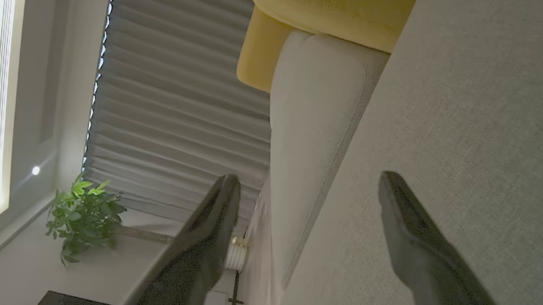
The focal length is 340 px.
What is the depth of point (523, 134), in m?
0.186
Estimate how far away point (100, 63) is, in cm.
372.1
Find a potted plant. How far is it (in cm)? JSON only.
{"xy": [85, 210], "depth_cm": 334.5}
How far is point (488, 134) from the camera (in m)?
0.211
